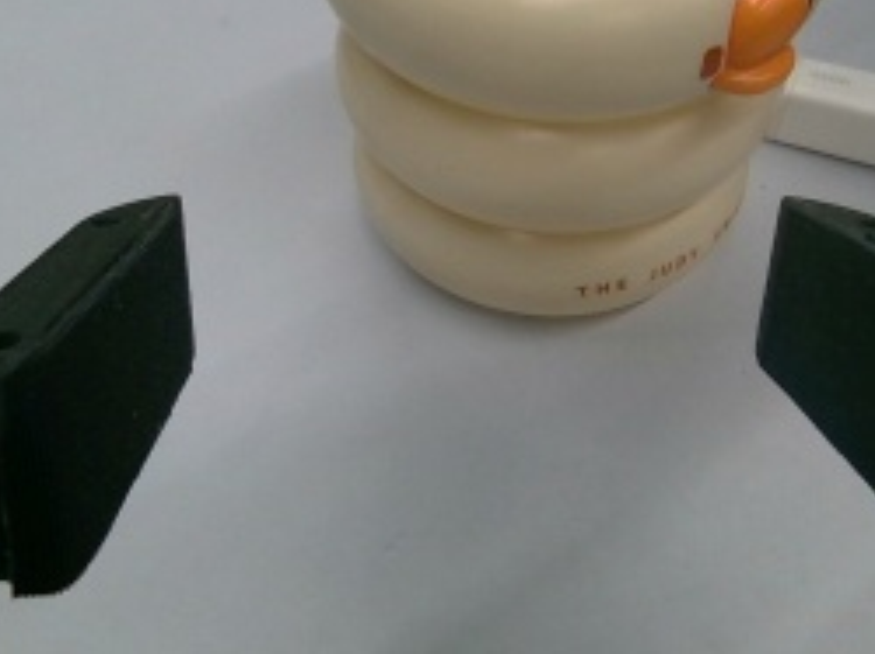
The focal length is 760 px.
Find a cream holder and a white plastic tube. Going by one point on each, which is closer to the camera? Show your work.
Cream holder: pixel (537, 61), depth: about 12.5 cm
White plastic tube: pixel (873, 120), depth: about 20.3 cm
Comparison: 12.5 < 20.3
Closer: cream holder
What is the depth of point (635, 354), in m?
0.18
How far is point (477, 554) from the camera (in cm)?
15.6
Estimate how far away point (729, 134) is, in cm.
14.7
